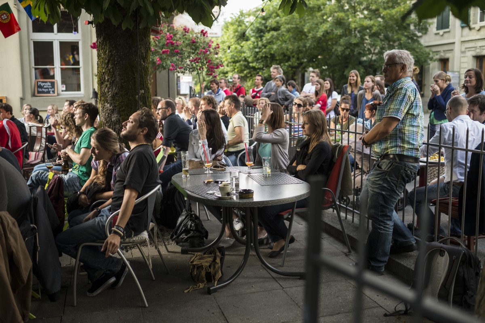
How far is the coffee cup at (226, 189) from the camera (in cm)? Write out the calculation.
Opposite edges: (225, 181), (225, 196)
Real size ≈ 12.7 cm
Apparent size = 196 - 181 = 15 px
Focal length ≈ 480 px
Distance from the camera = focal length * real size / apparent size = 480 * 12.7 / 15 = 406.4 cm
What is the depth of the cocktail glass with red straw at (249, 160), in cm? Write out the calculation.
Opposite edges: (249, 147), (249, 170)
Real size ≈ 26.6 cm
Apparent size = 170 - 147 = 23 px
Distance from the camera = focal length * real size / apparent size = 480 * 26.6 / 23 = 555.1 cm
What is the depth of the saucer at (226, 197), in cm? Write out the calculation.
Opposite edges: (213, 194), (235, 197)
Real size ≈ 18.4 cm
Apparent size = sqrt((235 - 213)^2 + (197 - 194)^2) = 22 px
Distance from the camera = focal length * real size / apparent size = 480 * 18.4 / 22 = 401.5 cm
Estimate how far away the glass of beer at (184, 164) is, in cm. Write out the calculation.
Opposite edges: (184, 151), (185, 177)
Real size ≈ 28.8 cm
Apparent size = sqrt((185 - 184)^2 + (177 - 151)^2) = 26 px
Distance from the camera = focal length * real size / apparent size = 480 * 28.8 / 26 = 531.7 cm
